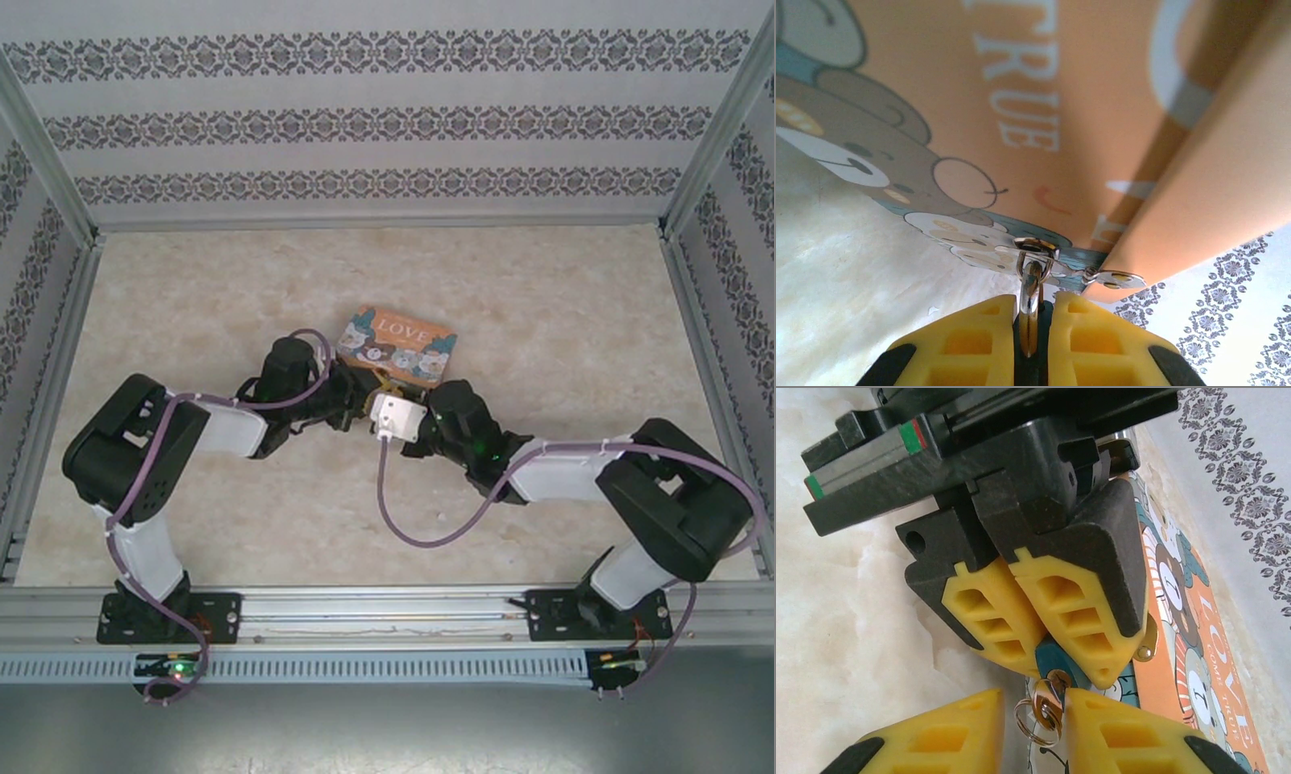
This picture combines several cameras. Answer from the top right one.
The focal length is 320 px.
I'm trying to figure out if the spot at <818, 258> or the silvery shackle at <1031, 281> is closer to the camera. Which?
the silvery shackle at <1031, 281>
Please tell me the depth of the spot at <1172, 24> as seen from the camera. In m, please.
~0.026 metres
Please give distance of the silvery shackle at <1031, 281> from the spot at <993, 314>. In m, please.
~0.014 metres
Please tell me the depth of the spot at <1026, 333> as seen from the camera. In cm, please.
~6.9 centimetres
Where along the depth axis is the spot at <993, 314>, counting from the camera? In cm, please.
~7.7 centimetres
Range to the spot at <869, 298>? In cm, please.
~14.2 centimetres
